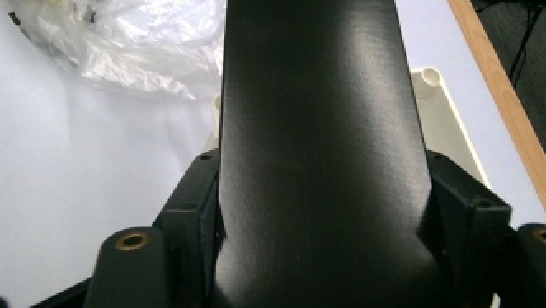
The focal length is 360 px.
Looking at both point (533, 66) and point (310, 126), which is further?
point (533, 66)

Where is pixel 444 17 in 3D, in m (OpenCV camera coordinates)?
(0.212, -0.169, 0.430)

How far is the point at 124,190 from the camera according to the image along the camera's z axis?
11.91 inches

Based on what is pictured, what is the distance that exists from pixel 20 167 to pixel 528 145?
0.515m

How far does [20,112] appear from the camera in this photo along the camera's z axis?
0.310m

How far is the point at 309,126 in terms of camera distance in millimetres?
89

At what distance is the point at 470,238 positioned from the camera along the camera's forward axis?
66 mm

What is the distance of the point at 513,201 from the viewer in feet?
1.183

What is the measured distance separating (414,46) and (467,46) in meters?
0.071

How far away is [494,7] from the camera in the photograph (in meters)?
1.410

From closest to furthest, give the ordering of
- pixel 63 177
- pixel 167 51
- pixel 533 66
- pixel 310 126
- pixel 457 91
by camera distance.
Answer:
pixel 310 126 < pixel 167 51 < pixel 63 177 < pixel 457 91 < pixel 533 66

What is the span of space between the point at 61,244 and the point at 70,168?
61 mm

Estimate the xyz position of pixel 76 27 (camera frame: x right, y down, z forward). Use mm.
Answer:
(-148, -96, 273)

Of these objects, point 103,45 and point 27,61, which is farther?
point 27,61

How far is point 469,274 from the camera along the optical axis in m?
0.068

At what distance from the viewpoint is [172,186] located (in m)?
0.310

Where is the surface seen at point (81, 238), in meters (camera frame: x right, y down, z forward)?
(-0.149, 0.066, 0.285)

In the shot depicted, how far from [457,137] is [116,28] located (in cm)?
32.5

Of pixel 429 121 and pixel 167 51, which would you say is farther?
pixel 429 121

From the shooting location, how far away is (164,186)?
0.309 m

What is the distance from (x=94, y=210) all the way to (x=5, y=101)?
12.5 cm

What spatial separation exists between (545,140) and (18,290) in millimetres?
1487

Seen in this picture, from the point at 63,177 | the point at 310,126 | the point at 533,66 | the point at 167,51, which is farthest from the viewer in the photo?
the point at 533,66
